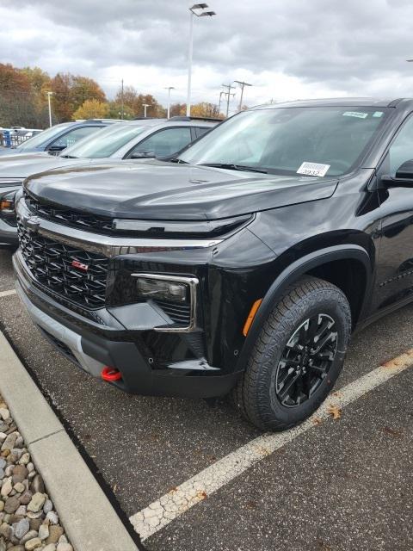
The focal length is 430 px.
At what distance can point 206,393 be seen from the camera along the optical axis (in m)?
1.93

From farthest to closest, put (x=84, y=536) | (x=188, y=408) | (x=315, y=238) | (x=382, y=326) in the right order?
(x=382, y=326), (x=188, y=408), (x=315, y=238), (x=84, y=536)

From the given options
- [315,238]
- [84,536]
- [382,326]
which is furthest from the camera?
[382,326]

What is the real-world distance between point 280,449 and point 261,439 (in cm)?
12

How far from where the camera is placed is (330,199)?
86.1 inches

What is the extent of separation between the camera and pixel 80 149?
234 inches

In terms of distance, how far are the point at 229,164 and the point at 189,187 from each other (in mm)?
931

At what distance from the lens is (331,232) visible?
2.13 meters

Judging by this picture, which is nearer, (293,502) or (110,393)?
(293,502)

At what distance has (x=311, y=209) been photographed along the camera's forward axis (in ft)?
6.82

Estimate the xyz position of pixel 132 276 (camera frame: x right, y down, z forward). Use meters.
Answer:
(-0.31, 0.01, 1.77)

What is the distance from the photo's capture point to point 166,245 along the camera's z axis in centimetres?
177

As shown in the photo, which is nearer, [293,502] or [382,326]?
[293,502]

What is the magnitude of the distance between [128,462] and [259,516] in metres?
0.70

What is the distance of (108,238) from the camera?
1.81 metres

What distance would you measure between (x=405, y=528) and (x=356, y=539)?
0.24m

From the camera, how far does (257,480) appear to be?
6.84ft

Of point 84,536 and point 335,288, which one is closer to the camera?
point 84,536

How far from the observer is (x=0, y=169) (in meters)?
4.91

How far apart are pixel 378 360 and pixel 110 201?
2392mm

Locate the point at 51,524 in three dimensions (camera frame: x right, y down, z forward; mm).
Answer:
(-660, 1058, 1812)

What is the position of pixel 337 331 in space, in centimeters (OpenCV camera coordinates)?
(73, 31, 238)

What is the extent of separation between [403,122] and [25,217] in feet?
7.72
